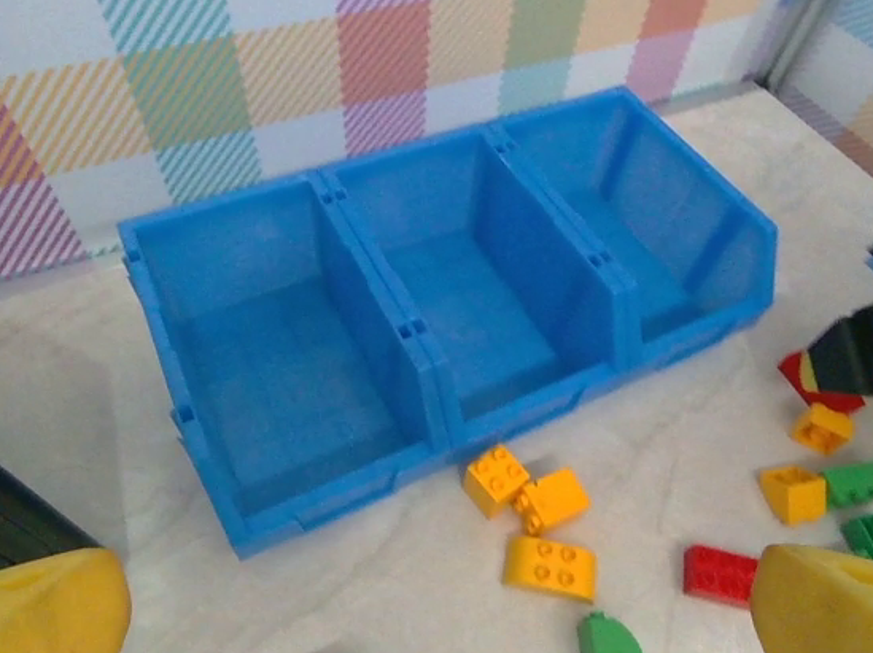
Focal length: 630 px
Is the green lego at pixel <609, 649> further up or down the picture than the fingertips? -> down
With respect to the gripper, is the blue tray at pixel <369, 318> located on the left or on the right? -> left
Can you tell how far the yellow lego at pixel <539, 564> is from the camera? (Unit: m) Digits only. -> 0.420
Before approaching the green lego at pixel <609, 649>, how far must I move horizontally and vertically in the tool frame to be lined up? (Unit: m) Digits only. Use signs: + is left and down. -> [-0.109, 0.264]
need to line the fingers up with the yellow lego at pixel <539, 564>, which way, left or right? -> right
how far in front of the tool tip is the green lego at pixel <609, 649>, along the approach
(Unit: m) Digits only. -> 0.193
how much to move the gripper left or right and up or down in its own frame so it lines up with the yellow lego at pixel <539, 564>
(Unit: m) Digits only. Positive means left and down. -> [-0.072, 0.245]
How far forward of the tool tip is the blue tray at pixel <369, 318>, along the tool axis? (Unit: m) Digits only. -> 0.349
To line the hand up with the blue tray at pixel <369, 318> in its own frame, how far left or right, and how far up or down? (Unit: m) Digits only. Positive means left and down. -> [0.046, 0.109]
